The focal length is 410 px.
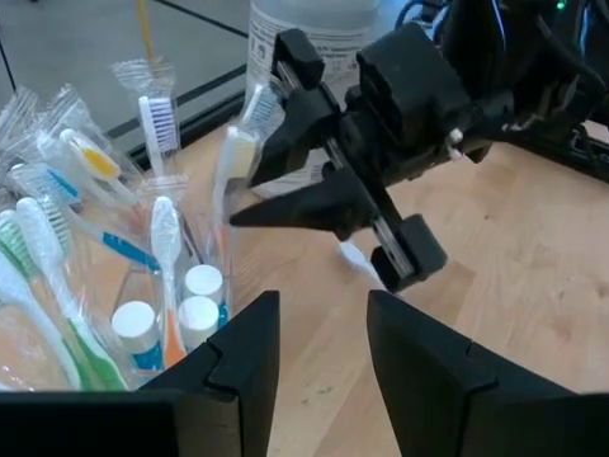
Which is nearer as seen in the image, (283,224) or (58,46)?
(283,224)

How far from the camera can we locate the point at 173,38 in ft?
8.58

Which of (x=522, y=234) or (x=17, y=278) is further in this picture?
(x=522, y=234)

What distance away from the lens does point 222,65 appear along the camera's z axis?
8.025 feet

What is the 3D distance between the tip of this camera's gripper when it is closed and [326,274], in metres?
0.27

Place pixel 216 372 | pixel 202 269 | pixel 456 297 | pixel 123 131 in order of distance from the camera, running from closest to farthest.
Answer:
pixel 216 372 < pixel 202 269 < pixel 456 297 < pixel 123 131

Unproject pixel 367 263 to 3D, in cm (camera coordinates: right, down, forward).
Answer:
(5.9, 3.3, 39.5)

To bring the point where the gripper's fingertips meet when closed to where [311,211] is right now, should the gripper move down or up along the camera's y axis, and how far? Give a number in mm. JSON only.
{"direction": "up", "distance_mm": 30}

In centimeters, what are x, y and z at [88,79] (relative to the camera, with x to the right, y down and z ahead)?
(-116.0, -79.8, 213.7)

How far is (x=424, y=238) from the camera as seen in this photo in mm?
227

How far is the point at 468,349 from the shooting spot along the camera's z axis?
73 millimetres

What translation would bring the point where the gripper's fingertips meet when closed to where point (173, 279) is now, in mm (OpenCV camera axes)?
(-71, 6, 94)

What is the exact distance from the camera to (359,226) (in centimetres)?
24.5

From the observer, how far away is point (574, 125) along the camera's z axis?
577 mm

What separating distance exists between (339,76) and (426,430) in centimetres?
31.5

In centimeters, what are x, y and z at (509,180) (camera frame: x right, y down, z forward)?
(26.0, -6.0, 53.5)

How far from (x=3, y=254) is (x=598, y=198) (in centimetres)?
62.3

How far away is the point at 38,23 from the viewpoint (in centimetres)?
249.8

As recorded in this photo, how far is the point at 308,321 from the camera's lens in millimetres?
342

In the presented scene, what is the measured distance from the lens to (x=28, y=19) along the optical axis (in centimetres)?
250.4

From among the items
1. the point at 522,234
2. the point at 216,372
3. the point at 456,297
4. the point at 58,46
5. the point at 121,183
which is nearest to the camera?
the point at 216,372

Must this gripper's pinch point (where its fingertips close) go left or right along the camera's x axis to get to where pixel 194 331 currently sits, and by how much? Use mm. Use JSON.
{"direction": "left", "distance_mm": 63}

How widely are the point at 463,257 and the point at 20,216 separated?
0.38 metres

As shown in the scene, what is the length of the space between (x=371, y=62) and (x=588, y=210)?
0.44 metres

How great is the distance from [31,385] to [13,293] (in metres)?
0.16

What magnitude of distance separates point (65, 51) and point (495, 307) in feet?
8.87

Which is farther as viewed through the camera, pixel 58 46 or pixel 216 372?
pixel 58 46
